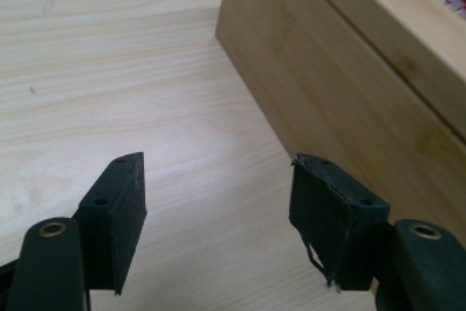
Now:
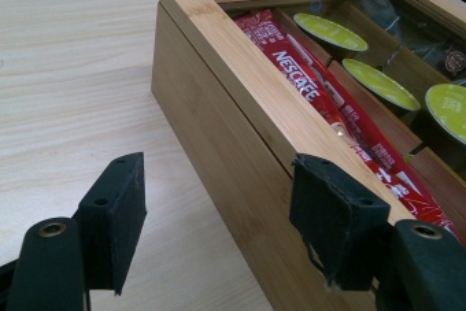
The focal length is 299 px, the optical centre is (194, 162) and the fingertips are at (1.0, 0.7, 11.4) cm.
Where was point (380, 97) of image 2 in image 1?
out of view
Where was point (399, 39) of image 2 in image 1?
out of view
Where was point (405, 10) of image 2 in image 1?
out of view
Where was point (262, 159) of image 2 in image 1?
[390, 96]
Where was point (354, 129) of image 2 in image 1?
out of view
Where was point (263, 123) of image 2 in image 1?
[403, 48]
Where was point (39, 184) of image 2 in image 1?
[97, 131]
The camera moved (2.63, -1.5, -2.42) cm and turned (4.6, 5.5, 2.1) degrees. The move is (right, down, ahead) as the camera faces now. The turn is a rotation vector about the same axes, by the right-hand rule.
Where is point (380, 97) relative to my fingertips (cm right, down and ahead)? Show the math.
Same point in image 1: out of view, so can't triangulate
Depth: about 16.3 cm
Right of the camera = (x - centre x) * depth / focal length = (380 - 194) * 16.3 / 299 = 10.1 cm
Down from the camera = (y - centre y) * depth / focal length = (97 - 162) * 16.3 / 299 = -3.5 cm
From the fingertips = (right, down, depth) - fingertips = (10.1, -3.5, 16.3) - (1.0, 0.7, 11.4) = (9.1, -4.2, 4.9) cm
Between the fingers? no
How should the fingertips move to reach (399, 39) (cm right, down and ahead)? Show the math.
Same point in image 1: out of view, so can't triangulate
Depth: about 23.4 cm
Right of the camera: about 16.2 cm
Down from the camera: about -9.8 cm
From the fingertips = (right, down, depth) - fingertips = (16.2, -9.8, 23.4) - (1.0, 0.7, 11.4) = (15.2, -10.5, 12.0) cm
Between the fingers? no
